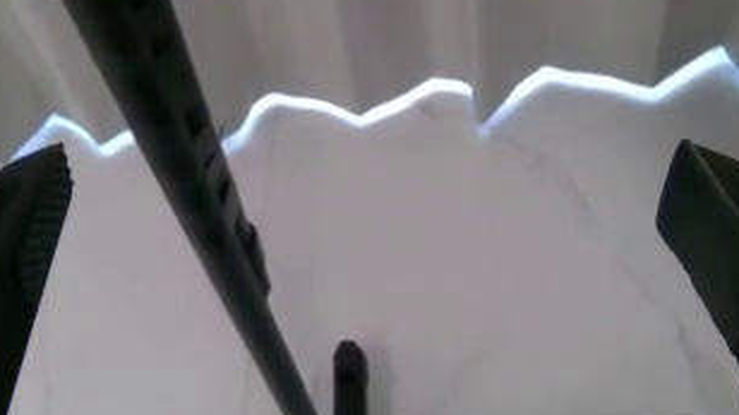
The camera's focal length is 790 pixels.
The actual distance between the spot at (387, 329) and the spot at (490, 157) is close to 29.2 cm.
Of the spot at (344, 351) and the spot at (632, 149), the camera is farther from the spot at (632, 149).
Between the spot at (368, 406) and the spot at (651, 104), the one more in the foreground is the spot at (368, 406).
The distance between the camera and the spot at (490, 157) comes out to 109.0 cm.
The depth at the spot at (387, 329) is 96.2 cm.
